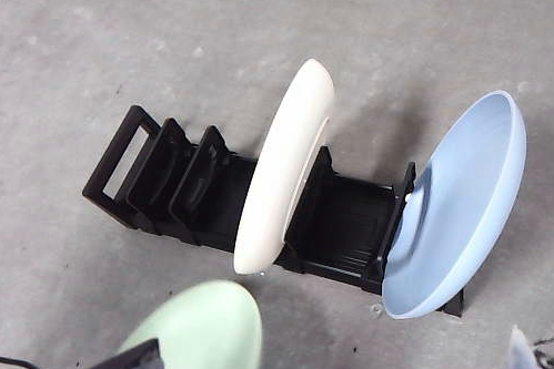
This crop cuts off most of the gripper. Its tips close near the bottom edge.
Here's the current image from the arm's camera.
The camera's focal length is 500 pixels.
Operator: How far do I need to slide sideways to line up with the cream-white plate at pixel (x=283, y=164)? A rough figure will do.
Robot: left 4 centimeters
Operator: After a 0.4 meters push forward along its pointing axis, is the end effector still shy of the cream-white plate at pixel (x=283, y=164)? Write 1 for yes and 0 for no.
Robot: 0
